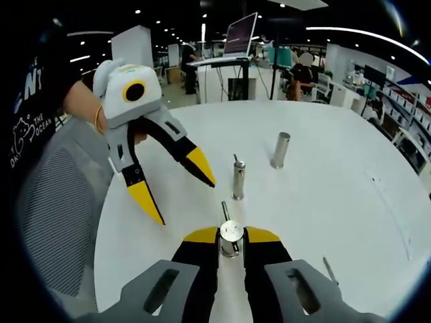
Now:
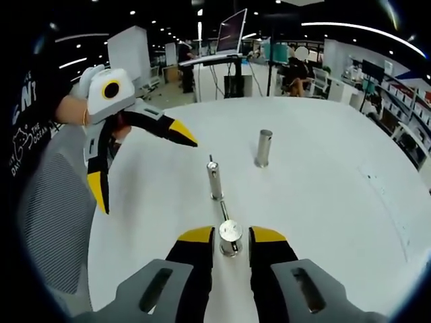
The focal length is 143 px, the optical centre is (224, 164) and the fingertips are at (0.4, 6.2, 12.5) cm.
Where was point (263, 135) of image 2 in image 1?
[282, 138]
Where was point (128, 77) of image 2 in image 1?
[155, 78]
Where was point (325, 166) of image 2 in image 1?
[334, 169]
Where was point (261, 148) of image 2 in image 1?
[279, 150]
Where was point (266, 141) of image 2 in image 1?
[284, 144]
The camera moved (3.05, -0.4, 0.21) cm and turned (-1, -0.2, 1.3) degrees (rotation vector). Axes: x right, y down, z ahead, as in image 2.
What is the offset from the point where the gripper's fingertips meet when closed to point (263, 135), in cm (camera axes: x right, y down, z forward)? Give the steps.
In image 1: (282, 138)
Lens distortion: too large to triangulate
Depth by eye ≈ 20.5 cm
Right of the camera ≈ 5.8 cm
Down from the camera ≈ -4.3 cm
Offset = (right, down, depth) - fingertips = (5.8, -4.3, 20.5) - (0.4, 6.2, 12.5) = (5.4, -10.5, 8.0) cm
Would closing now pinch that exact spot? no
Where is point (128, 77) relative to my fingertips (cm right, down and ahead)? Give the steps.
In image 1: (155, 78)
Lens distortion: too large to triangulate
Depth by eye ≈ 13.3 cm
Right of the camera ≈ -13.0 cm
Down from the camera ≈ -11.7 cm
Offset = (right, down, depth) - fingertips = (-13.0, -11.7, 13.3) - (0.4, 6.2, 12.5) = (-13.4, -17.9, 0.8) cm
Would closing now pinch that exact spot? no
